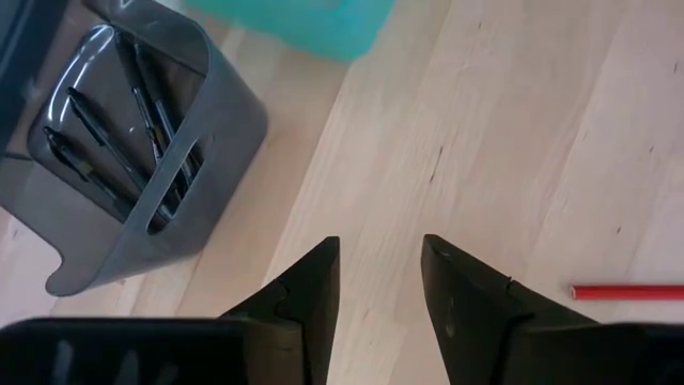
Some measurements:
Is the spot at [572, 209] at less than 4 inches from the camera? No
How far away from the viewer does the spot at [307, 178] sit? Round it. 9 inches
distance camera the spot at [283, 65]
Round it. 9 inches
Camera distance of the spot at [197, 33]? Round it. 6 inches
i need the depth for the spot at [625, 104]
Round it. 8 inches
